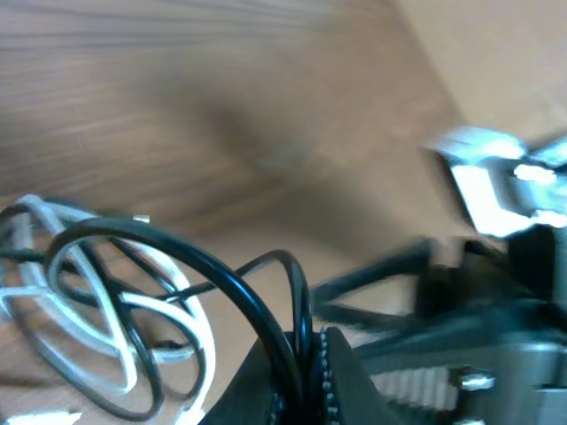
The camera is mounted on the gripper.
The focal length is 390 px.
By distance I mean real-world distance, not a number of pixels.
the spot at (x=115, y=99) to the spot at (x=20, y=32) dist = 82 millimetres
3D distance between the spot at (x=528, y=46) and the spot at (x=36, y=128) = 761 millimetres
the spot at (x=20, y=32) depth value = 314 millimetres
